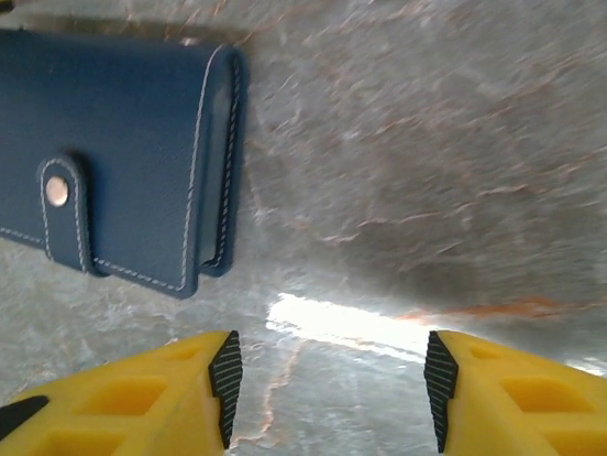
Operator: Left or right: which way must the jaws travel to line up with the card holder located at (110, 137)?
Robot: left
Operator: vertical offset, wrist-cam image, gripper line to the card holder located at (110, 137)
Measure in inches.
Robot: up: 1
Operator: What's the range from the camera to the card holder located at (110, 137)? Measure in inches.
Robot: 5
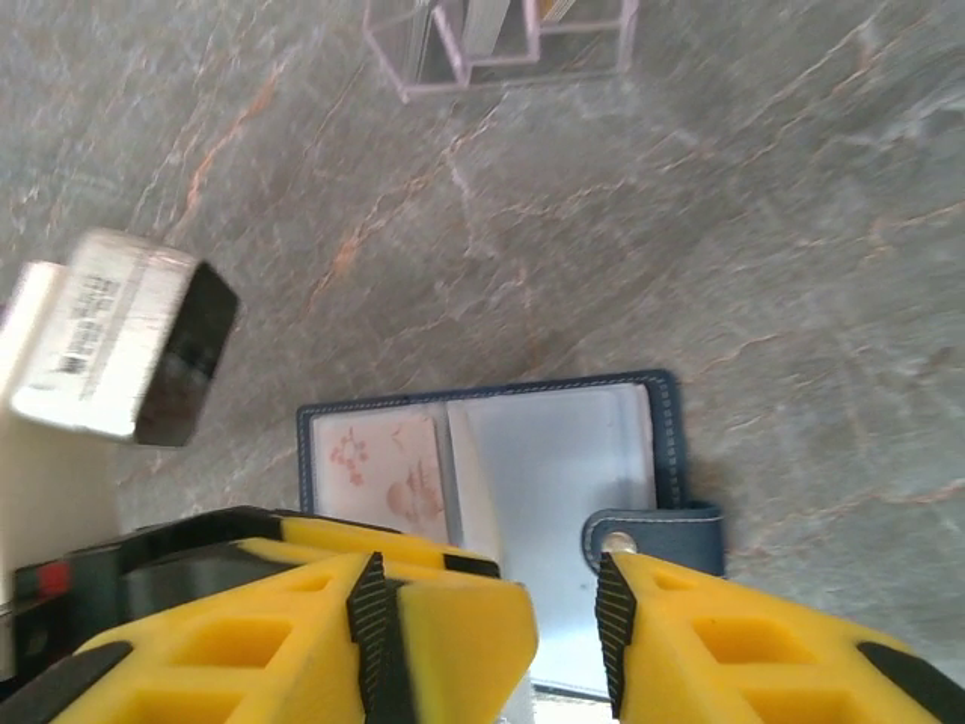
Operator: Left or right: which way must the jaws travel to line up with the pink card located at (380, 459)?
Robot: left
Operator: What's the range from the camera to the pink card located at (380, 459)? Measure in inches.
Robot: 9
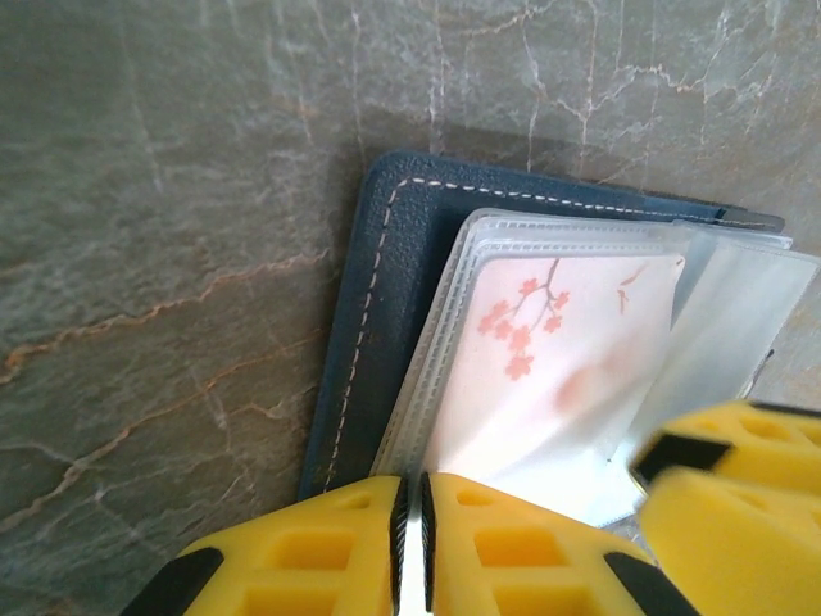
Operator: Left or right: which way must the jaws travel to line up with the blossom-printed card located at (562, 345)?
Robot: right
Operator: What's the range from the camera to the blossom-printed card located at (562, 345)? Measure in inches.
Robot: 4
